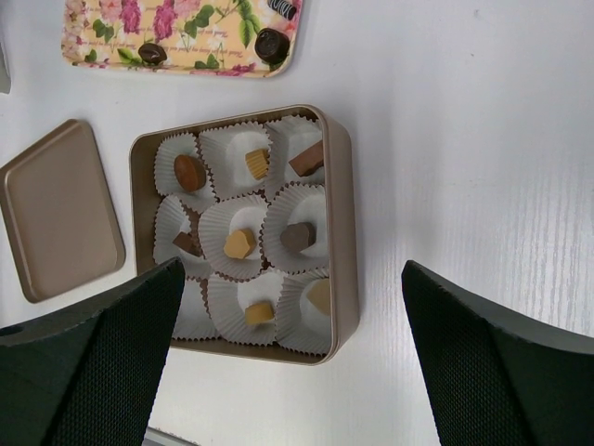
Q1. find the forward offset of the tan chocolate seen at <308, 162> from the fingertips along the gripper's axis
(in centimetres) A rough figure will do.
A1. 14 centimetres.

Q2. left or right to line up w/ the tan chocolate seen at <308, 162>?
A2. Right.

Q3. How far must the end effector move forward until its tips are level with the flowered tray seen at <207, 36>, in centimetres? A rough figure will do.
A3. 27 centimetres.

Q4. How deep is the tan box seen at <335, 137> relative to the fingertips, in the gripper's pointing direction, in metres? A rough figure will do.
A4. 0.13 metres.

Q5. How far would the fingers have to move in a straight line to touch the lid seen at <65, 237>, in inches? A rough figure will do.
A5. 16 inches.

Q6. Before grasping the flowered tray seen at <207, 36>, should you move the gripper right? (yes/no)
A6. No.

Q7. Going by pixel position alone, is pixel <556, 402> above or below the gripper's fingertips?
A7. Below.

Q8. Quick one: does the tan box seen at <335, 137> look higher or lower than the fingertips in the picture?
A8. Higher.

